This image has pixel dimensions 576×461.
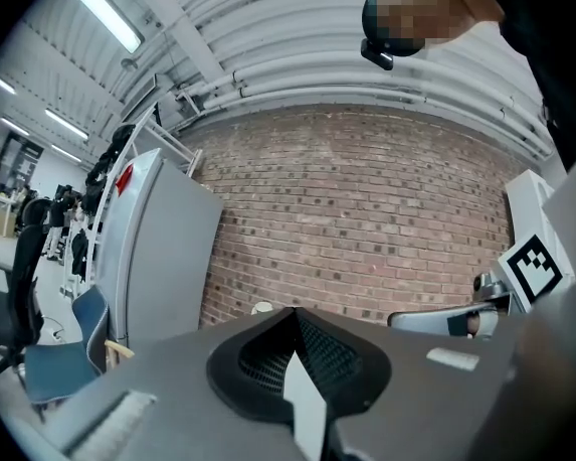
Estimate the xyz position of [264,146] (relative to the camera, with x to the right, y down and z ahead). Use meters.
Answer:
(-0.182, -0.656, 1.100)

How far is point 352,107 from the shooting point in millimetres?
996

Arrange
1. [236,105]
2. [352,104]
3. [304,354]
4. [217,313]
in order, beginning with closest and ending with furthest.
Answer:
[304,354], [217,313], [352,104], [236,105]

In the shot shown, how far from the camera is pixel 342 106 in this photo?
40.29 inches

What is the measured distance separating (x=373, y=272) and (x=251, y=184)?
0.936 meters

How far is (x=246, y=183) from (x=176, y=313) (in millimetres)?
930

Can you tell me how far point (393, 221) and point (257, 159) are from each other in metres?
1.003

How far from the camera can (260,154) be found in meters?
1.088

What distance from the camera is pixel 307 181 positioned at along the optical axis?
3.029 feet

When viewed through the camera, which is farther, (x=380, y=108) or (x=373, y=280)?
(x=380, y=108)

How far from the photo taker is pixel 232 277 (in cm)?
90.3

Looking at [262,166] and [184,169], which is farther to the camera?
[184,169]

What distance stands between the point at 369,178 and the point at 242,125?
1.231 metres

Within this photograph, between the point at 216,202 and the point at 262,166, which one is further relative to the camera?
the point at 262,166

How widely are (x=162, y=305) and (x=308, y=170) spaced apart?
1.121 m

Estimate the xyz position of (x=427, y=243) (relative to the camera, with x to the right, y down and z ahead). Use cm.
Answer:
(75.6, 6.3, 64.5)

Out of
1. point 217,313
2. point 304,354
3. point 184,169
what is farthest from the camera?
point 184,169

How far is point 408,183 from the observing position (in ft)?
2.449

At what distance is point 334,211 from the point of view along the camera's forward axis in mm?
831

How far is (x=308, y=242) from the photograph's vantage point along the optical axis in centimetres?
83.0

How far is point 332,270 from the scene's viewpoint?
2.490 ft

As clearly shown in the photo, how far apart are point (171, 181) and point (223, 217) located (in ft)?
1.546

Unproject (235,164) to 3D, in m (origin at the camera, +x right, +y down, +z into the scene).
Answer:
(-0.418, -0.527, 1.135)
